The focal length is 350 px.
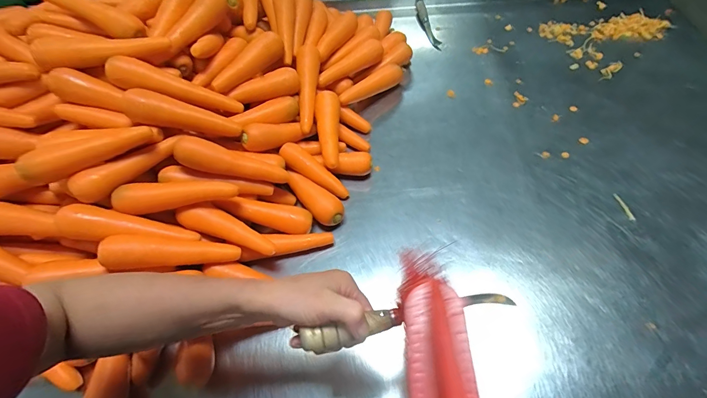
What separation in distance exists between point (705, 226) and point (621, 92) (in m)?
0.36

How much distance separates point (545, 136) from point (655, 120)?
233 mm

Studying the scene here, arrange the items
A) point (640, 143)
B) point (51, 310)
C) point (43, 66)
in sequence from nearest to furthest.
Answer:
point (51, 310) → point (43, 66) → point (640, 143)

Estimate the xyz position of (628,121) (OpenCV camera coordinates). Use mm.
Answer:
(575, -162, 731)

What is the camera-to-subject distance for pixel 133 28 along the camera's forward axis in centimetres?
70.3

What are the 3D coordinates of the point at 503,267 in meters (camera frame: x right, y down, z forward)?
(0.234, 0.106, 0.546)

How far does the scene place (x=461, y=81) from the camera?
2.773 feet

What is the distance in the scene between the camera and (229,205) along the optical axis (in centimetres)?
58.5

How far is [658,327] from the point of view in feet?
1.55

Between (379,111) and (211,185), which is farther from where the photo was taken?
(379,111)

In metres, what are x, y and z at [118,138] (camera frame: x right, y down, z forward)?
(-0.371, -0.096, 0.552)

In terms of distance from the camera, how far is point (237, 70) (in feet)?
2.23

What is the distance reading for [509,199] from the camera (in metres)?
0.62

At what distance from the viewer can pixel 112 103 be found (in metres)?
0.61

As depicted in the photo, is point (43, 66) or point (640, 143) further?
point (640, 143)

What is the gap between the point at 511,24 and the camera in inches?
39.89

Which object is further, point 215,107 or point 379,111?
point 379,111

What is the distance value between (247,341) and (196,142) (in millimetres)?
322

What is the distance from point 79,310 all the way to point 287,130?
443mm

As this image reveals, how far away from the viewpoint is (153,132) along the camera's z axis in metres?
0.58

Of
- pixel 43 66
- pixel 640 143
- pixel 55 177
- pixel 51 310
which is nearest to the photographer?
pixel 51 310

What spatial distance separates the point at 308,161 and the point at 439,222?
0.26 meters

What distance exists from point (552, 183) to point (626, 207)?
0.12m
